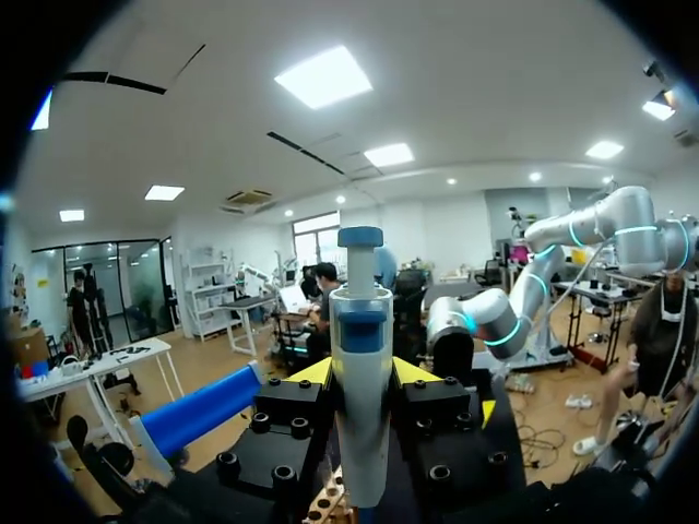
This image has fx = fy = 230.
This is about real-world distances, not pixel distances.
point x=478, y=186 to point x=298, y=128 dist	4.0 m.
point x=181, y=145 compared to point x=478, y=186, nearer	Point x=181, y=145.
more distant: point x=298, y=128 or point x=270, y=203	Point x=270, y=203.
